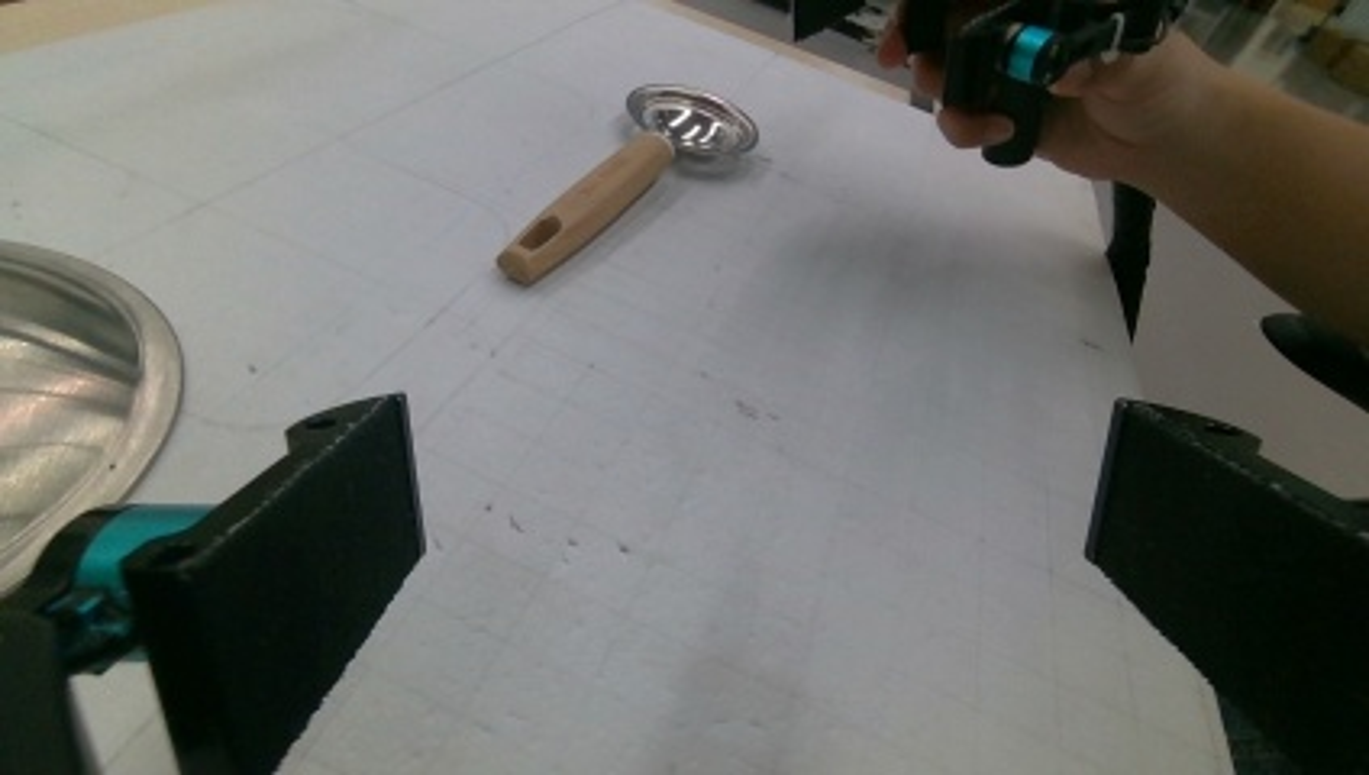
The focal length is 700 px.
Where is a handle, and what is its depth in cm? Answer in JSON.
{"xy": [595, 201], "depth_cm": 29.3}
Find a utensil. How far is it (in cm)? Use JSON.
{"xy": [695, 124], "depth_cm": 37.9}
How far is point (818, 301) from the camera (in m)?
0.309
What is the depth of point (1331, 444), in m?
1.466
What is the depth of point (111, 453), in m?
0.177
